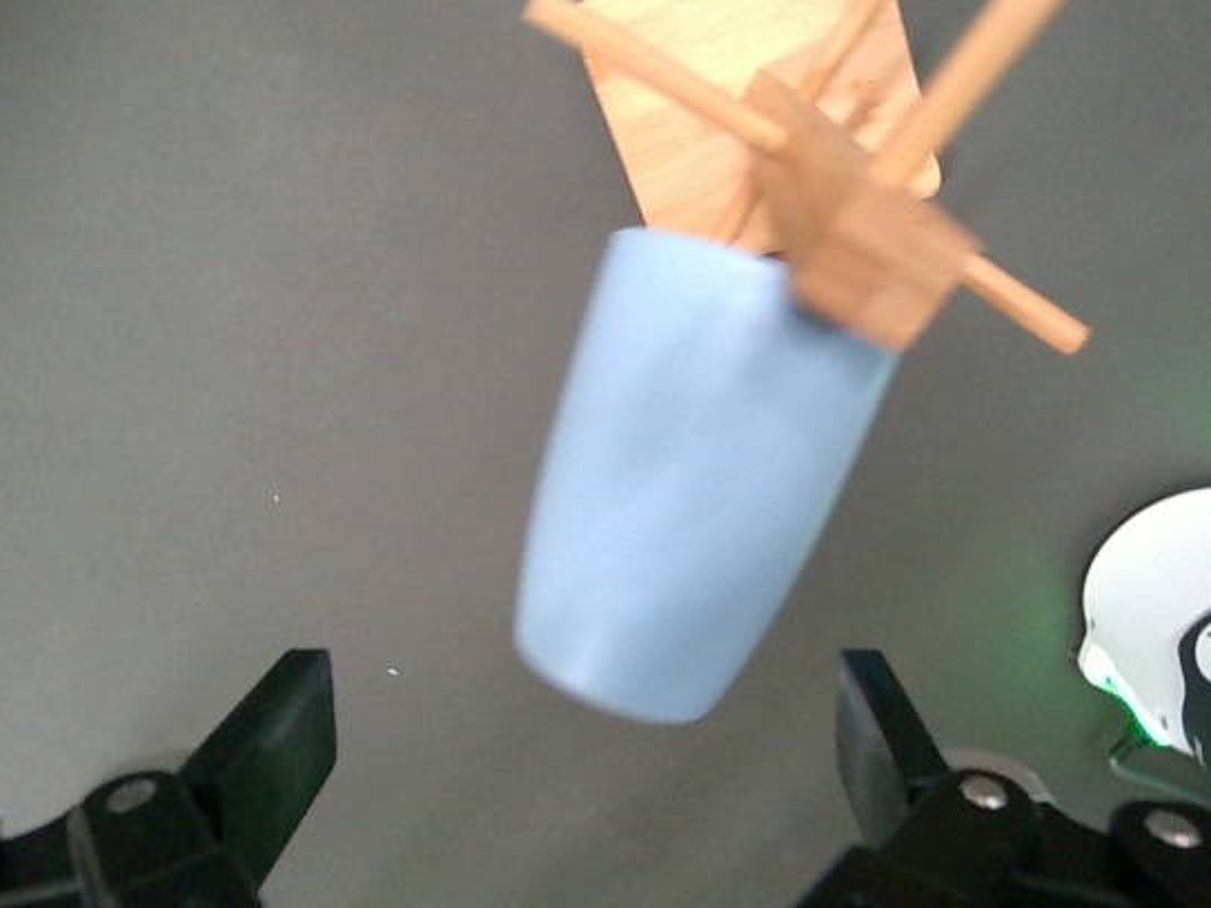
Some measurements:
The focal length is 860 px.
Input: Judging by the image, how wide do you think the cup at (715, 412) is in cm?
Output: 6.9 centimeters
Input: What depth would a depth sensor at the camera report for the cup at (715, 412) in cm?
Output: 18.6 centimeters
